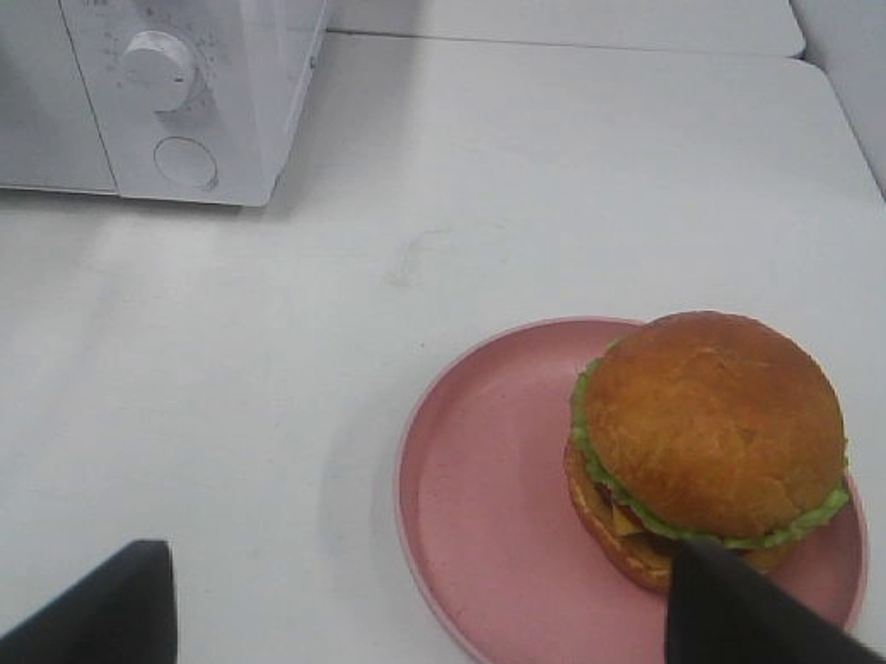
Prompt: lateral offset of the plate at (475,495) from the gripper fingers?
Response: Just about 3.0 centimeters to the right.

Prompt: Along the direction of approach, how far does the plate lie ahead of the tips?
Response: About 25.9 centimeters.

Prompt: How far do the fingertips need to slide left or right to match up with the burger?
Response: Just about 11.2 centimeters to the right.

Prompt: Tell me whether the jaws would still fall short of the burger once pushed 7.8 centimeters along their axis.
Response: Yes

